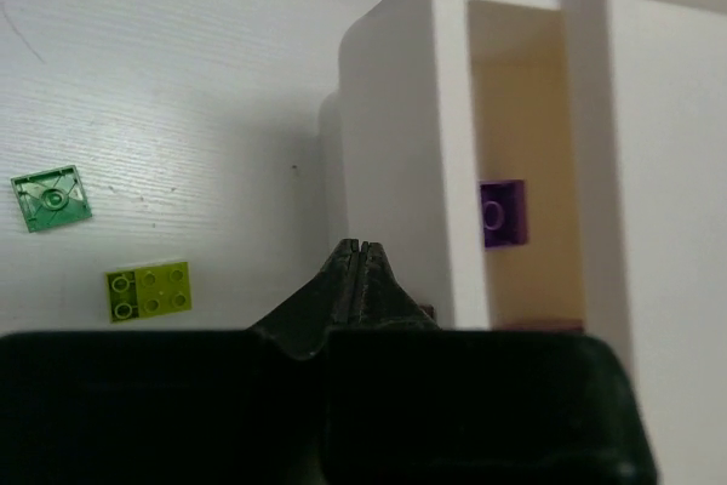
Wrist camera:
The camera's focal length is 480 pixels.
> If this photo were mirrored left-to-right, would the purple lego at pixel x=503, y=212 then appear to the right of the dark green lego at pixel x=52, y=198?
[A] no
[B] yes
A
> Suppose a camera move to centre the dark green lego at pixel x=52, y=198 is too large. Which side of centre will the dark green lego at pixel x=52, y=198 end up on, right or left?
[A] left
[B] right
B
